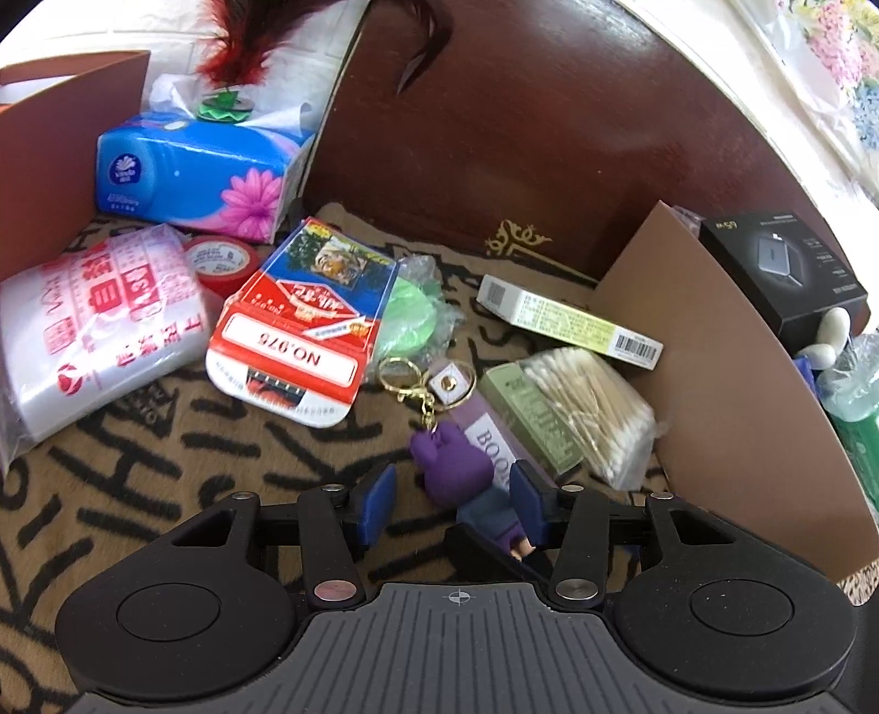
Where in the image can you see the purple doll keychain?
(x=455, y=467)

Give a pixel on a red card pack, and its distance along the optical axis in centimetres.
(x=302, y=324), 14.9 centimetres

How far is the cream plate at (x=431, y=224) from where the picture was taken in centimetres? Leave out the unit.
Not in the image.

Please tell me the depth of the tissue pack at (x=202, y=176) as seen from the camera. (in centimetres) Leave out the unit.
18.2

